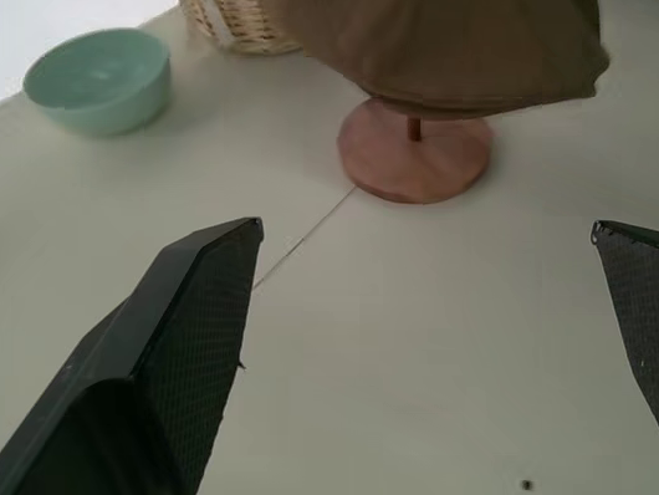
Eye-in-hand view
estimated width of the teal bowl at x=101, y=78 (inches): 5.2
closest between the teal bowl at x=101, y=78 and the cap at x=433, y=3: cap
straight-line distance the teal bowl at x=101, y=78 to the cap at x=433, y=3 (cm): 41.0
